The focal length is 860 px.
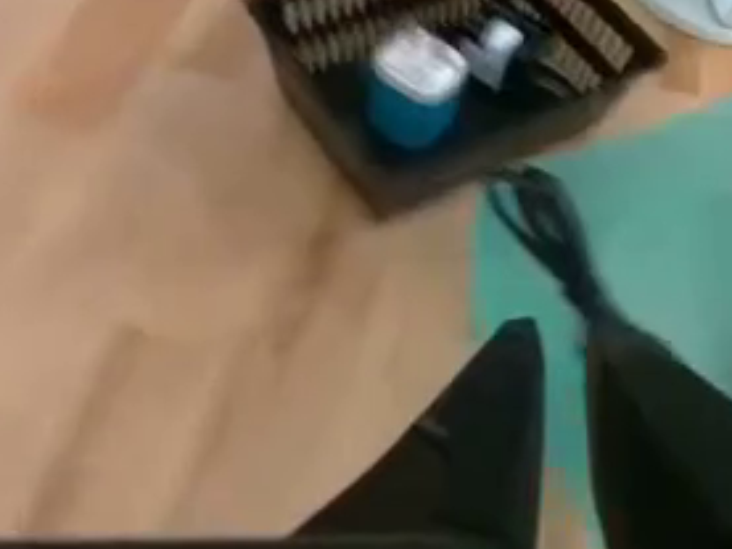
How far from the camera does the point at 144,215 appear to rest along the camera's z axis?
1.185ft

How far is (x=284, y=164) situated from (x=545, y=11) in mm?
156

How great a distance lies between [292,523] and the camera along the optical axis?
0.299 meters

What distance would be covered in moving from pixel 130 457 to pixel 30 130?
15.3cm

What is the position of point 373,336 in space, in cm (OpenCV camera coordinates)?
(0.4, 2.4, 34.0)

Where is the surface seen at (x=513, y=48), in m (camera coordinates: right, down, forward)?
(0.070, -0.107, 0.397)

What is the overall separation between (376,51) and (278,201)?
0.095 m

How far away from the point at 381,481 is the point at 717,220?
366 mm

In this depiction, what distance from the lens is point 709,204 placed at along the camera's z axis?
0.396 m

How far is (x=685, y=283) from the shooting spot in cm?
36.8

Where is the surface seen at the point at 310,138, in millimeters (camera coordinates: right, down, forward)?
(-23, -61, 391)

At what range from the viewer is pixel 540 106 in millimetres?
409

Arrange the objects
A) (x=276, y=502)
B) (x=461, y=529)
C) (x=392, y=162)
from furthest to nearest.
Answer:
(x=392, y=162)
(x=276, y=502)
(x=461, y=529)

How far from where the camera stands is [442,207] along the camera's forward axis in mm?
378

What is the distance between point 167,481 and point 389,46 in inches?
7.74

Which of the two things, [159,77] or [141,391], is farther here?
[159,77]

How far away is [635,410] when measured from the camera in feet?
0.266

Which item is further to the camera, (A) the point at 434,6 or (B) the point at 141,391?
(A) the point at 434,6

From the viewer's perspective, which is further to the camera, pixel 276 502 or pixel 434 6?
pixel 434 6

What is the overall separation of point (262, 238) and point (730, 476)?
11.98 inches

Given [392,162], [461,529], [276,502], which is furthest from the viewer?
[392,162]

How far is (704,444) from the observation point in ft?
0.230

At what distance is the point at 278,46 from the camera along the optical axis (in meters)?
0.358
